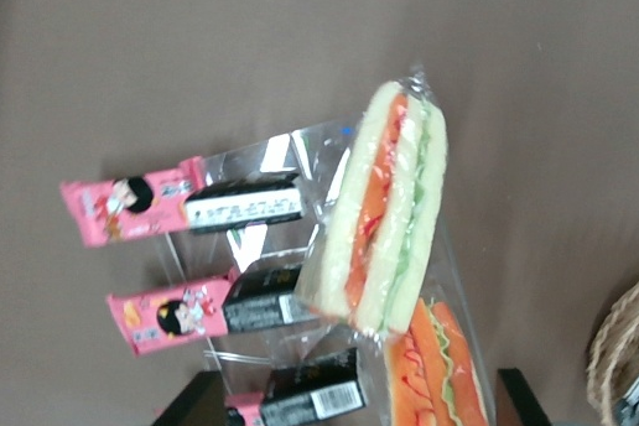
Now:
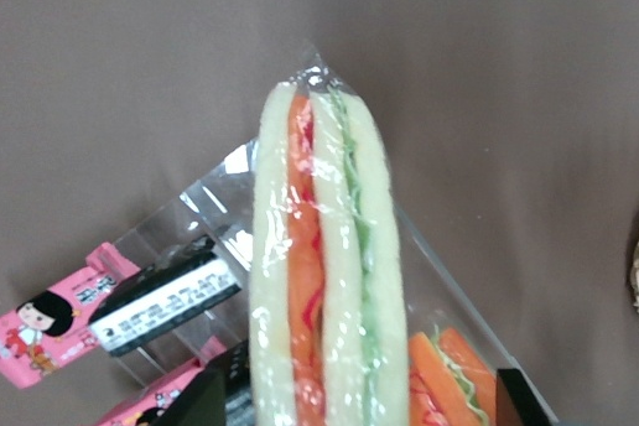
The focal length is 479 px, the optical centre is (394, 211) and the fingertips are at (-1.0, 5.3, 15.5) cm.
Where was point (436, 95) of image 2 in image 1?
[483, 140]
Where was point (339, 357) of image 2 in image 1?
[384, 255]
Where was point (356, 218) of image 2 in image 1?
[416, 182]
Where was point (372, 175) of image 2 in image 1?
[435, 161]
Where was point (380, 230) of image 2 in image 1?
[430, 196]
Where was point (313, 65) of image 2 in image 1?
[415, 77]
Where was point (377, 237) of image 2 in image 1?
[427, 198]
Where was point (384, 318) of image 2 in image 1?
[417, 249]
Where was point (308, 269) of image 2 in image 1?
[377, 201]
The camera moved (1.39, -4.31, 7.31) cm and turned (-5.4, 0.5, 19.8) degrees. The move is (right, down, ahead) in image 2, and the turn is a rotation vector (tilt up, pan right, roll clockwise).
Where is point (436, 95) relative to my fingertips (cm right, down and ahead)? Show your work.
In image 1: (483, 140)
Lens distortion: small
Without the rotation = (483, 140) rotated by (5.4, -0.5, -19.8) degrees = (443, 68)
Parallax in y = 68 - 95 = -27 px
Pixels from centre = 68 - 211 = -143 px
Depth = (focal length × move down - pixels from centre × move ahead) / parallax = (479 × (-4.31) - (-143) × 7.31) / (-27) = (-2064.49 - (-1045.33)) / (-27) = -1019.16 / (-27) = 37.7 cm
Right of the camera = (x - centre x) × depth / focal length = (436 - 394) × 37.7 / 479 = 3.3 cm
Down from the camera = (y - centre y) × depth / focal length = (95 - 211) × 37.7 / 479 = -9.1 cm
From the fingertips = (right, down, depth) - fingertips = (3.3, -9.1, 37.7) - (-1.0, 5.3, 15.5) = (4.3, -14.4, 22.2) cm
Would closing now pinch that exact spot? no
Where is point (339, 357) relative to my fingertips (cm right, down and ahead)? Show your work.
In image 1: (384, 255)
Lens distortion: small
Without the rotation = (384, 255) rotated by (5.4, -0.5, -19.8) degrees = (388, 212)
Parallax in y = 212 - 357 = -145 px
Pixels from centre = 212 - 211 = 1 px
Depth = (focal length × move down - pixels from centre × move ahead) / parallax = (479 × (-4.31) - 1 × 7.31) / (-145) = (-2064.49 - 7.31) / (-145) = -2071.8 / (-145) = 14.3 cm
Right of the camera = (x - centre x) × depth / focal length = (339 - 394) × 14.3 / 479 = -1.6 cm
Down from the camera = (y - centre y) × depth / focal length = (357 - 211) × 14.3 / 479 = 4.4 cm
From the fingertips = (right, down, depth) - fingertips = (-1.6, 4.4, 14.3) - (-1.0, 5.3, 15.5) = (-0.6, -0.9, -1.2) cm
Would closing now pinch that exact spot? maybe
